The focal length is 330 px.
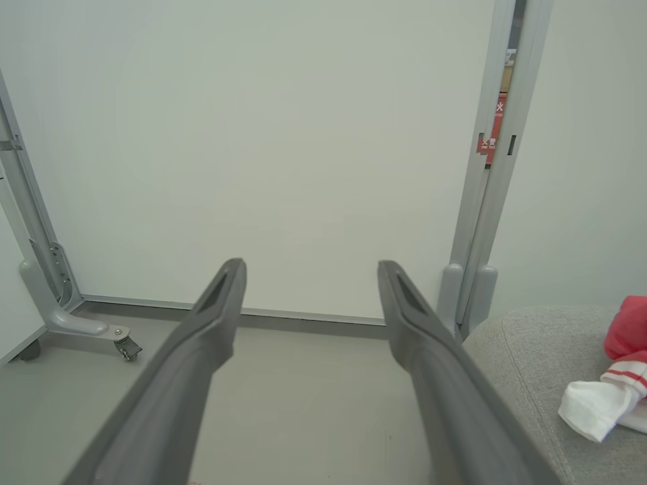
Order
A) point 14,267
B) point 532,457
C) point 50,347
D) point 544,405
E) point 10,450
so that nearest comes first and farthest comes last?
1. point 532,457
2. point 544,405
3. point 10,450
4. point 14,267
5. point 50,347

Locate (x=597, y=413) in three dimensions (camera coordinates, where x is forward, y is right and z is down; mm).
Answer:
(237, 193, 121)

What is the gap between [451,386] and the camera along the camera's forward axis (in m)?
0.069

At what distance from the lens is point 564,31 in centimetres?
53.0

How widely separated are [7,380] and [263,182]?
29.74 inches

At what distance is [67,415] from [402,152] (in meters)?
0.851

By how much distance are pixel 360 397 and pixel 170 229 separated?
22.00 inches

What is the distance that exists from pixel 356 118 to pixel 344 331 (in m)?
0.523

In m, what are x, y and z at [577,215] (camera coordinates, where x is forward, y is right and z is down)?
(0.652, 0.483, -0.052)

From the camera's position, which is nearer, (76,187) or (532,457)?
(532,457)

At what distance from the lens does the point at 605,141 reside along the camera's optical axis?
1.942 ft

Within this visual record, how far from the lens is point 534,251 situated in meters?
0.691

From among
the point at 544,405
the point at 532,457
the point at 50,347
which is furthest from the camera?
the point at 50,347

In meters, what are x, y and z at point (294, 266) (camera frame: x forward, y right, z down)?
(0.759, -0.066, 0.056)

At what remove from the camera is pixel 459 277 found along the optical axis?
0.717 meters

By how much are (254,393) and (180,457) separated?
698mm

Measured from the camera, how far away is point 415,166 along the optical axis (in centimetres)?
64.2

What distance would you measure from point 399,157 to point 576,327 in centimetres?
39.2

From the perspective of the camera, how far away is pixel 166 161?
26.79 inches

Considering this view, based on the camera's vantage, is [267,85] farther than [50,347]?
No

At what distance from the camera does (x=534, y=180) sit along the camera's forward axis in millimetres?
633

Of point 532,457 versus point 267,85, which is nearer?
point 532,457

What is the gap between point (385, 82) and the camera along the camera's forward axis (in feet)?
1.919
